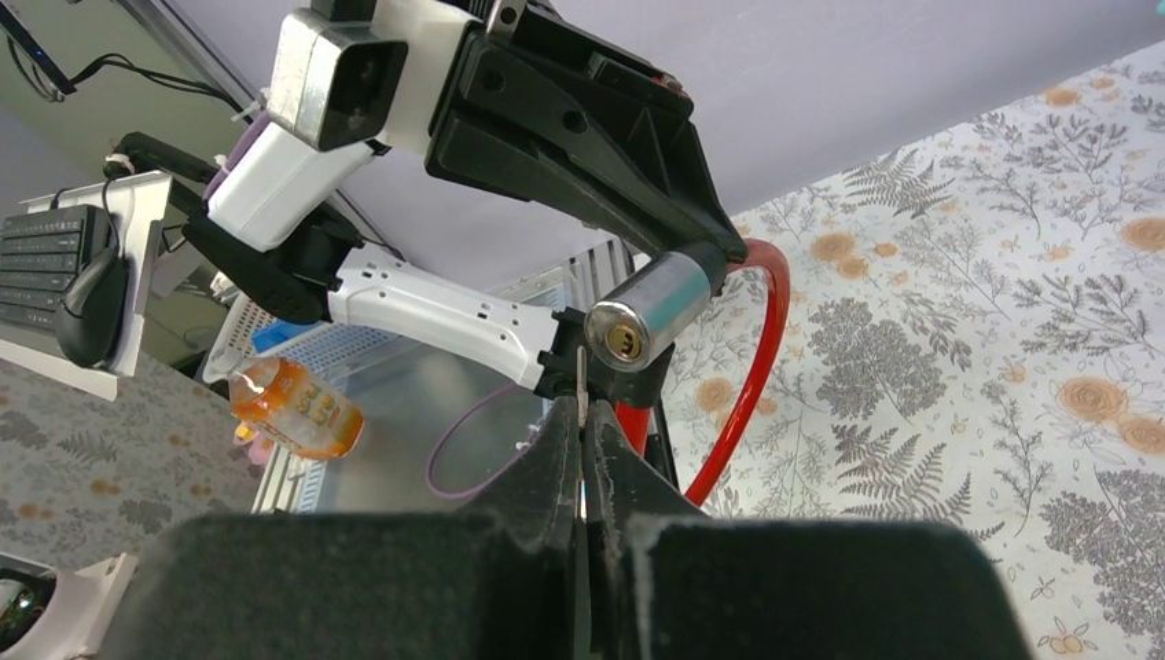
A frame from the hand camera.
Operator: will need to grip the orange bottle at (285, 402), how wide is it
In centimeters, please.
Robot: 9.5 centimeters
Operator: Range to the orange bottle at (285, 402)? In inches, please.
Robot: 28.1 inches
